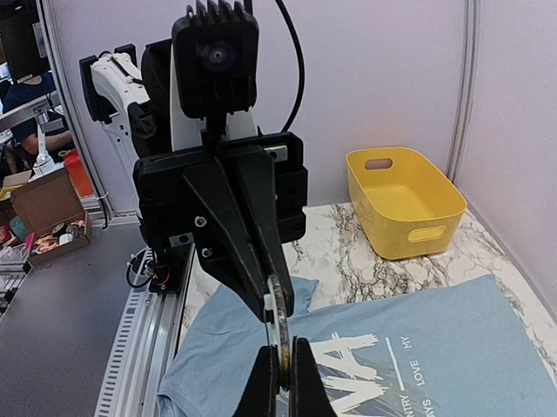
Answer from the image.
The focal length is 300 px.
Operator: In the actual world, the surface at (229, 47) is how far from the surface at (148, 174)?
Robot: 7.3 centimeters
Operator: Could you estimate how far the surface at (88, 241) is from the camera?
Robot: 70.9 centimeters
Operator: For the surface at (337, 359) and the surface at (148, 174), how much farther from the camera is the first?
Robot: 27.1 centimeters
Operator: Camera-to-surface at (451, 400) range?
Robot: 32.0 centimeters
